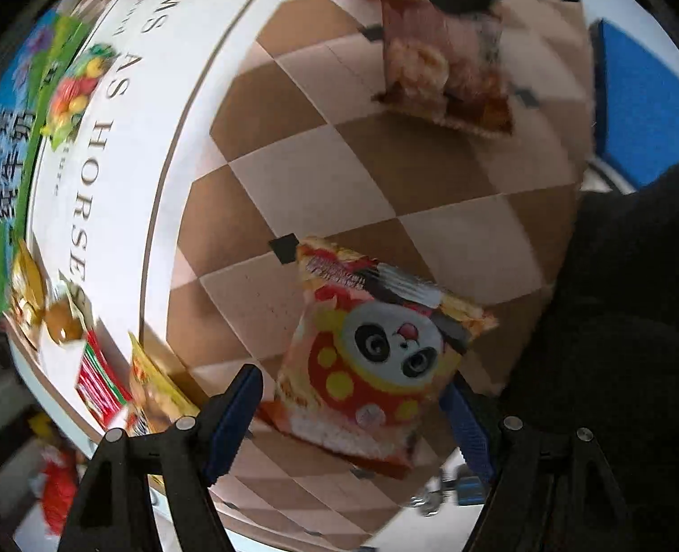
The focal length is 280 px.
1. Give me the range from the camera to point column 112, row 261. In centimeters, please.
13.0 cm
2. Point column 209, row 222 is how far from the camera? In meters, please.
0.124 m
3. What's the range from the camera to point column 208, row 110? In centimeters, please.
10.9 cm
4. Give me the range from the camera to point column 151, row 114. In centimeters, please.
10.8 cm
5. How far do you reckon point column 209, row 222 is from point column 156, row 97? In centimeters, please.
8.7 cm
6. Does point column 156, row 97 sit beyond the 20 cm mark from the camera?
no
